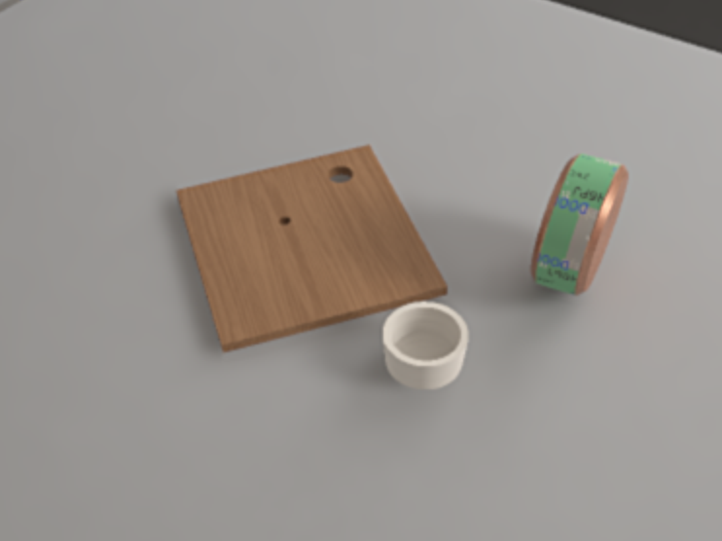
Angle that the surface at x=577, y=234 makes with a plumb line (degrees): 34
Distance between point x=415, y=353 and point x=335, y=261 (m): 0.093
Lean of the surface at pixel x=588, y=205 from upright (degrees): 59
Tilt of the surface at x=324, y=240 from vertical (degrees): 90
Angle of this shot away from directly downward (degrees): 45
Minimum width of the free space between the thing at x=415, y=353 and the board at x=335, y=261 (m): 0.022
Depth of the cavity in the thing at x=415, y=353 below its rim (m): 0.021
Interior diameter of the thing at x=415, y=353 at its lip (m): 0.043
